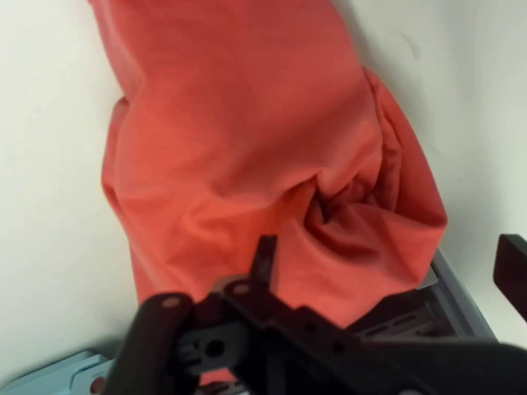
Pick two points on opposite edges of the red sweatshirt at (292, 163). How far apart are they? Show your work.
Actual size ≈ 17.2 cm
Endpoints: (103, 163), (427, 163)
Size in the image = 427 − 103 = 324 px
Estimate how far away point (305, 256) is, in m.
0.190
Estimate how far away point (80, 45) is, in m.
0.199
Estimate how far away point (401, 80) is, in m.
0.247
